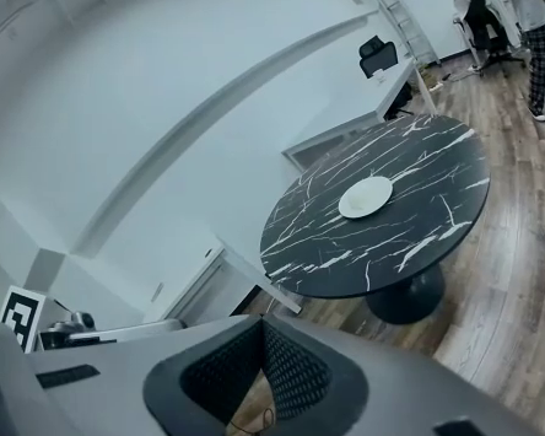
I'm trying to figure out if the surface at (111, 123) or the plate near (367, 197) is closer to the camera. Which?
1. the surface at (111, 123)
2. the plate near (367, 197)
2
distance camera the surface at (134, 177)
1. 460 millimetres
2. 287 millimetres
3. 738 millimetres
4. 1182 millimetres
4
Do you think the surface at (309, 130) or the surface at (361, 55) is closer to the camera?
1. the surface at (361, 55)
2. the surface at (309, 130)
2
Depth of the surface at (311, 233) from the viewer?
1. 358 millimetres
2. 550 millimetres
2
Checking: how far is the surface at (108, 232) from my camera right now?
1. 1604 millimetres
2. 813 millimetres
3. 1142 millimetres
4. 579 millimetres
3
